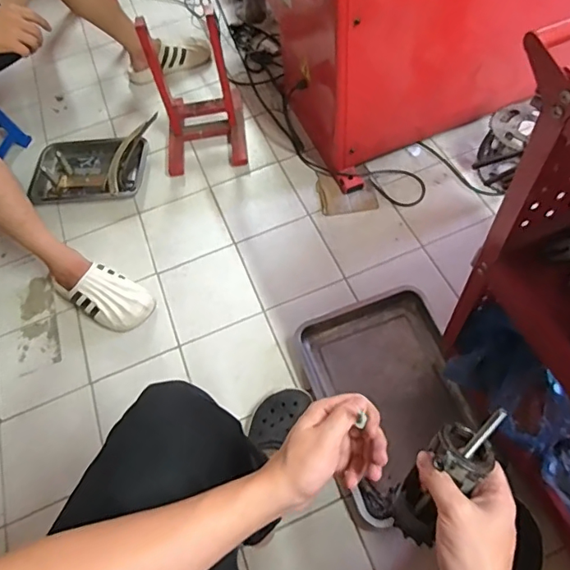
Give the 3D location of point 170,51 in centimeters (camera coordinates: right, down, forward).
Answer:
(-35.0, -71.6, 141.3)

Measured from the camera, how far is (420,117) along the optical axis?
1242 millimetres

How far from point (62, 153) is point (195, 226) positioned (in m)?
0.457

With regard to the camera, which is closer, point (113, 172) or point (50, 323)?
point (50, 323)

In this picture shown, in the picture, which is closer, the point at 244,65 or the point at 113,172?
the point at 113,172

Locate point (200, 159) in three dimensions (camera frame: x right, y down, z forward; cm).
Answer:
(-22.9, -34.5, 129.3)

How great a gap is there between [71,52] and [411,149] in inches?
45.71

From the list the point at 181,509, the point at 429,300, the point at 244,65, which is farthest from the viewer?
the point at 244,65

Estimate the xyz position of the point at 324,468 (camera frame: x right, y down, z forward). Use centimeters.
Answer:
(3.3, 15.1, 43.0)

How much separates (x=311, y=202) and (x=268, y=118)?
0.320m

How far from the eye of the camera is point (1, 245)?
3.961 feet

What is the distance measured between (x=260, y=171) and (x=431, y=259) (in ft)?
1.619

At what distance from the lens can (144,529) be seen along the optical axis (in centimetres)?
39.7

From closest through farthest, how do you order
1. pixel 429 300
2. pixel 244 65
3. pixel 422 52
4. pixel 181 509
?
pixel 181 509 → pixel 429 300 → pixel 422 52 → pixel 244 65

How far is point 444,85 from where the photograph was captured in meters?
1.182

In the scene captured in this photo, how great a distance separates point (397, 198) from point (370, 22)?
0.429 metres

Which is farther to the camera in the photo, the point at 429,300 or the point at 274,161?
the point at 274,161

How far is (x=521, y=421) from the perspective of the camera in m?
0.823

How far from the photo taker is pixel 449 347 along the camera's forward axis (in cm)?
88.2

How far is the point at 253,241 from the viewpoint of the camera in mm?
1174

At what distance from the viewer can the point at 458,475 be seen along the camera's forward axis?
1.390ft

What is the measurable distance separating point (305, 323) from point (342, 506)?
342 millimetres

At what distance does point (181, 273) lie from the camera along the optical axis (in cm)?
115.0
